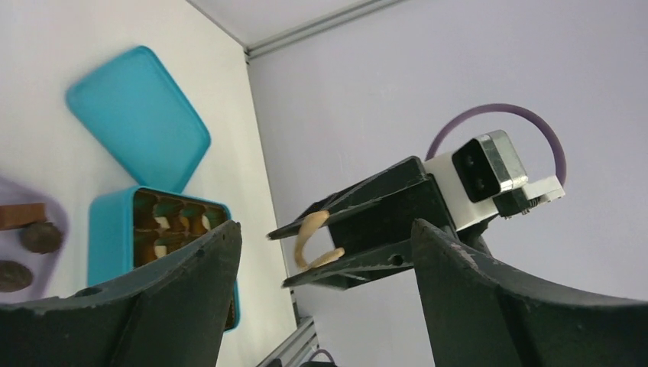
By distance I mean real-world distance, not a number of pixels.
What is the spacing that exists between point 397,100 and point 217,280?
2.468 ft

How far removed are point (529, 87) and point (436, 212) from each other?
63.5 cm

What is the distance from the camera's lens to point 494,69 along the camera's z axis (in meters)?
0.74

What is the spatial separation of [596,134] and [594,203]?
5.68 inches

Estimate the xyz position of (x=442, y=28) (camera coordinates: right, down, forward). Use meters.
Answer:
(0.269, -0.369, 0.775)

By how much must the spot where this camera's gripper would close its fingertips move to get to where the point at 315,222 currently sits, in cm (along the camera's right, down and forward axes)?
(-0.7, 0.8, 7.8)

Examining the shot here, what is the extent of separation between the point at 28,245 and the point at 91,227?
0.07 meters

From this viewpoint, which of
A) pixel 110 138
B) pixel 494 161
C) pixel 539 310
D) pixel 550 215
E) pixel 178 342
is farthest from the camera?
pixel 550 215

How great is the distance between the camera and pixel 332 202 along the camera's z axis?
27.5 centimetres

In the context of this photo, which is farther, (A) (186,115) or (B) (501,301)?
(A) (186,115)

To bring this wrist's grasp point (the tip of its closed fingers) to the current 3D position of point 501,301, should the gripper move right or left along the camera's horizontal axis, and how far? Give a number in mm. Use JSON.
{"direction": "right", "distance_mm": 39}

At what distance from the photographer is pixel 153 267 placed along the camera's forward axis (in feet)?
0.30

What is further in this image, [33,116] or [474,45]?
[474,45]

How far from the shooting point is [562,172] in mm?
692

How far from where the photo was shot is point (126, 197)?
0.35 meters

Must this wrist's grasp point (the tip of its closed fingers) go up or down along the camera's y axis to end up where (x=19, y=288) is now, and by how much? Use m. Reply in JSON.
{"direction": "down", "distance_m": 0.070}

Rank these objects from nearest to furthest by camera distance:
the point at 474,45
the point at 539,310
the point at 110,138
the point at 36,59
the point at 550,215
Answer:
1. the point at 539,310
2. the point at 36,59
3. the point at 110,138
4. the point at 550,215
5. the point at 474,45

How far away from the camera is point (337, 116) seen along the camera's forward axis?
840 millimetres

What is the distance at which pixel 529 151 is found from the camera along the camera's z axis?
0.71m

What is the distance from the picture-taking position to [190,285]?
0.09m

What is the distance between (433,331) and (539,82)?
0.78 metres

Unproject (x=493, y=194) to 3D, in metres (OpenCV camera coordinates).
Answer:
(0.112, 0.007, 0.224)

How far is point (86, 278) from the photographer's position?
0.34 metres

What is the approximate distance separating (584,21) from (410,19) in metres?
0.36

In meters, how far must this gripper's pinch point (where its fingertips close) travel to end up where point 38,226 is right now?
0.29

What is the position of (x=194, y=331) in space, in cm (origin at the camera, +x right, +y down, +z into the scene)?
(-3.9, 4.2, 9.5)

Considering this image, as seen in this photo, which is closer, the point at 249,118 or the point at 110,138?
the point at 110,138
